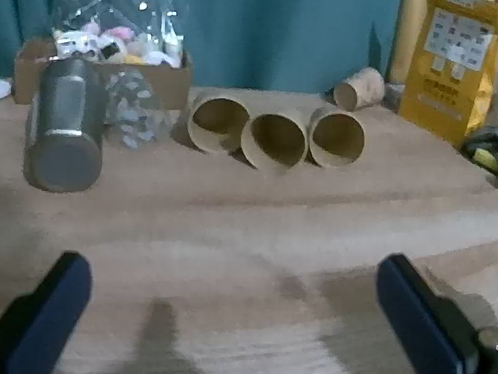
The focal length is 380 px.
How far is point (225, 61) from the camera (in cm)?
68.1
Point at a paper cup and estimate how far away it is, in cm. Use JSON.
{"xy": [337, 136], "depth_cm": 47.4}
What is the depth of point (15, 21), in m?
0.512
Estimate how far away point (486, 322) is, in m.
0.253
